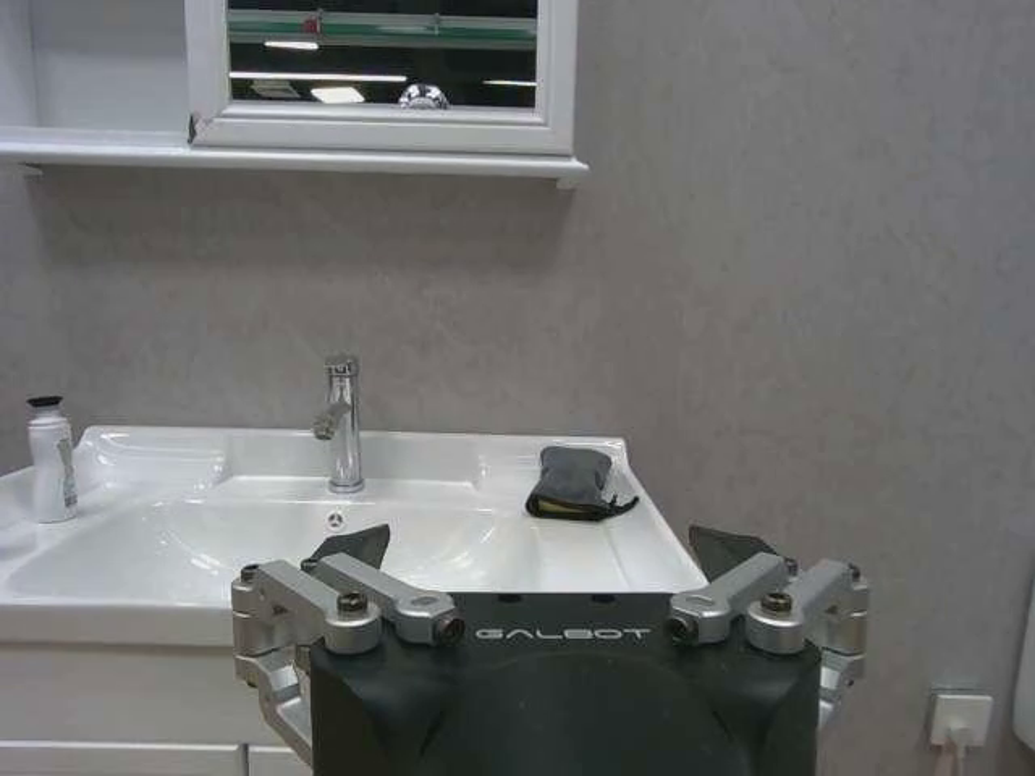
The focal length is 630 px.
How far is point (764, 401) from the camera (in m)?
0.96
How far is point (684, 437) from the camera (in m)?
0.96
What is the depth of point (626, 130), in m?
0.89
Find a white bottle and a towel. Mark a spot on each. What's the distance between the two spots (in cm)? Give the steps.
White bottle: at (52, 461), depth ≈ 72.5 cm
Towel: at (573, 482), depth ≈ 81.1 cm
Difference in the image plane ≈ 61.1 cm
Depth difference = 81.1 − 72.5 = 8.6 cm
Total distance = √(difference in the image plane² + depth difference²) = √(61.1² + 8.6²) = 61.7 cm
